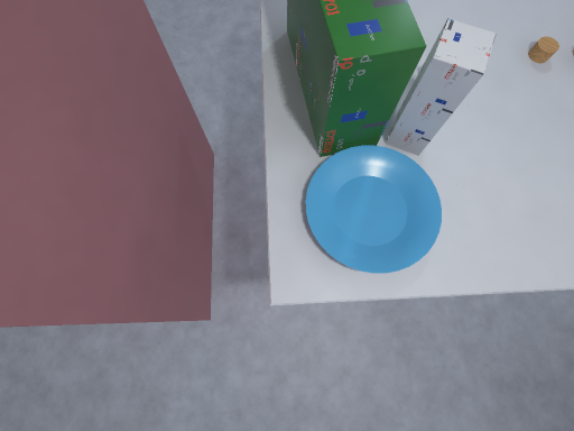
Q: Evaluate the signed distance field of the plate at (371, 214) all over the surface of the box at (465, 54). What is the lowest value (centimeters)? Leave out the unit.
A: 1.9
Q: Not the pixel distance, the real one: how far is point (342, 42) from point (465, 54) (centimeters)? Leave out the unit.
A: 12.8
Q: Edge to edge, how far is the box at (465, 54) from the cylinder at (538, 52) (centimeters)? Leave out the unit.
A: 22.2
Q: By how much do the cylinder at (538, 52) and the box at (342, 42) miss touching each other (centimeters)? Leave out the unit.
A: 29.4
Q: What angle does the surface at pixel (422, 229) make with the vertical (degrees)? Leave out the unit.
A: 63
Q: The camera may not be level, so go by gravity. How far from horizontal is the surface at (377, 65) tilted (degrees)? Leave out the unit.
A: 90
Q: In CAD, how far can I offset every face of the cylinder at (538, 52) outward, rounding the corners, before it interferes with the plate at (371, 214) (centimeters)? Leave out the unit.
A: 29.6
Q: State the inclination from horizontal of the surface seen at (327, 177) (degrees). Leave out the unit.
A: 27
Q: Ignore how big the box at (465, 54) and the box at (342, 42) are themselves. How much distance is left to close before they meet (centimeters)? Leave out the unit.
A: 1.6
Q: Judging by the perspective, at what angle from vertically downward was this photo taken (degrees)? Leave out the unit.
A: 18
